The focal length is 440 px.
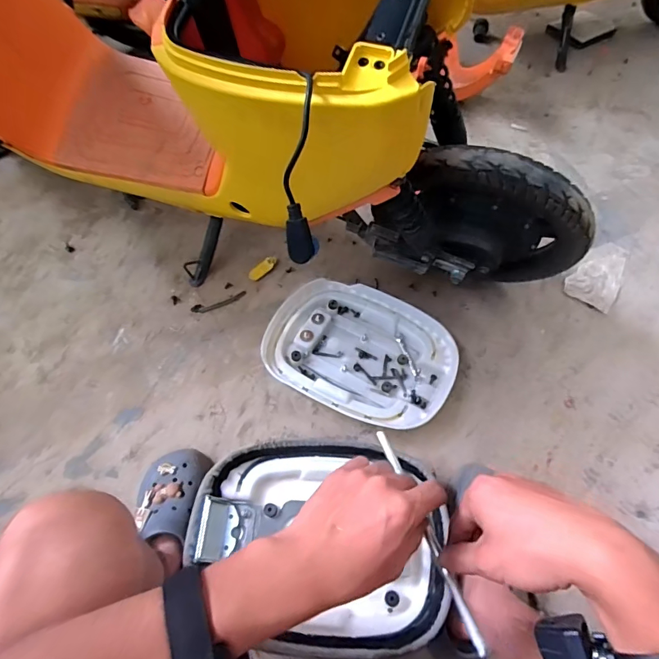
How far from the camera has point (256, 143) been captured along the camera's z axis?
55.0 cm

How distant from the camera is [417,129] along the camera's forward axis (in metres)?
0.466

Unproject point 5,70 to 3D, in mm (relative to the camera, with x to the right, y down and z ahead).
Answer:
(-580, -464, 785)

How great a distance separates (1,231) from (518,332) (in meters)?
1.152

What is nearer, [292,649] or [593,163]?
[292,649]

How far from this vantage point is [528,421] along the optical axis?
788 mm

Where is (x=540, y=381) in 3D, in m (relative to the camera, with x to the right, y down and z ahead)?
(0.400, 0.099, 0.832)

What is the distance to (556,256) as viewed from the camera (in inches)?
30.21

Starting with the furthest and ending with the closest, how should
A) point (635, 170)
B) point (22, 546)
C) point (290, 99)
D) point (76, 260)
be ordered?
point (635, 170) → point (76, 260) → point (290, 99) → point (22, 546)

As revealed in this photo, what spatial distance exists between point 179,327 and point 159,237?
0.259m

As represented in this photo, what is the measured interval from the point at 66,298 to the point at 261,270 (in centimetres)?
40.5

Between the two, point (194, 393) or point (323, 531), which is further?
point (194, 393)

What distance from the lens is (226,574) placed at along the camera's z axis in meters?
0.273

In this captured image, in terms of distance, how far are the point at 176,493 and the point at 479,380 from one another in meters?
0.564

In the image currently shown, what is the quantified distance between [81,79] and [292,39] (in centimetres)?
43.8

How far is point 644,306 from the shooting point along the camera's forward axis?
0.908 metres

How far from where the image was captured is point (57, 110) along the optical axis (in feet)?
2.748

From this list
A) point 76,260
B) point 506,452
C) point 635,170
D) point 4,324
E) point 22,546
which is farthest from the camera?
point 635,170

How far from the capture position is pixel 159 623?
0.248 meters

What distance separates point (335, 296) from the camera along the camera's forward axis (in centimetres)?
92.4

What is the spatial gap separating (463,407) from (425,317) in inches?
7.38

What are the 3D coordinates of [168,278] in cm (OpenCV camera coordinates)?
(-35.9, -11.4, 98.0)

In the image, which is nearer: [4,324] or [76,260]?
[4,324]
